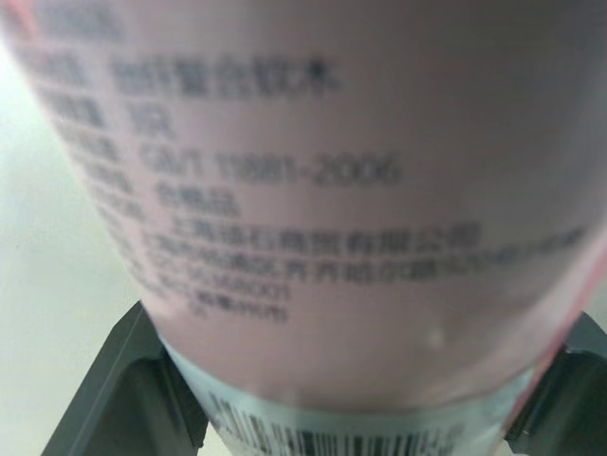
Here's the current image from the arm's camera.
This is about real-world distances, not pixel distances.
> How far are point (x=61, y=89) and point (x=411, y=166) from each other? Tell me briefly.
From point (x=61, y=89) to point (x=411, y=166) it is 50 mm.
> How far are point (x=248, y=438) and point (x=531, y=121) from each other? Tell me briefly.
From point (x=248, y=438) to point (x=531, y=121) it is 64 mm.
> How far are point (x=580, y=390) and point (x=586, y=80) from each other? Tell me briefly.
From point (x=580, y=390) to point (x=586, y=80) it is 49 mm.
